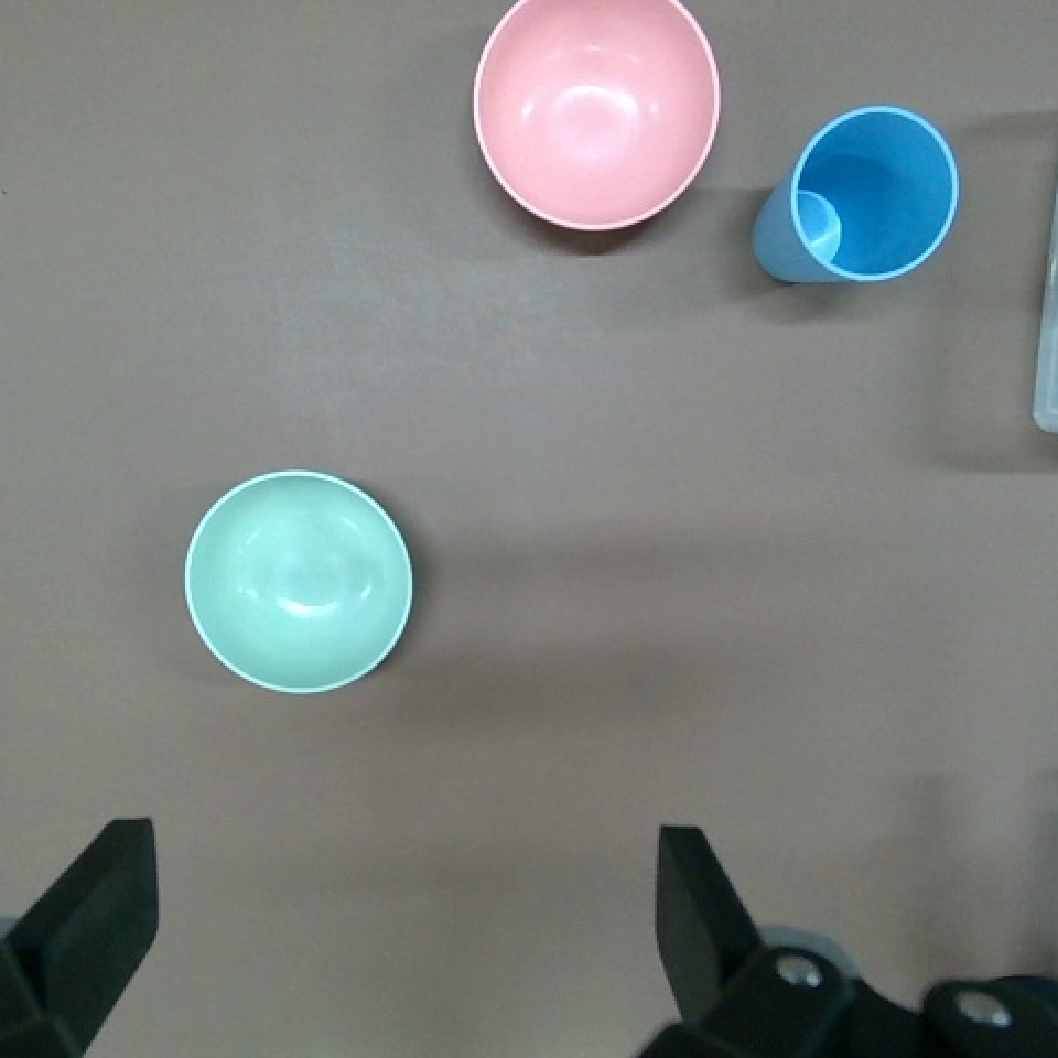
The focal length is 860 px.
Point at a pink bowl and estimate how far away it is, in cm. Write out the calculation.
Position in the image: (594, 89)
Edges: (474, 115), (717, 115)
Apparent size = 717 - 474 = 243 px
Physical size ≈ 13.5 cm
Depth = focal length * physical size / apparent size = 860 * 13.5 / 243 = 47.8 cm
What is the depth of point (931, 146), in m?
0.422
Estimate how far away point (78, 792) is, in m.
0.584
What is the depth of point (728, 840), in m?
0.584
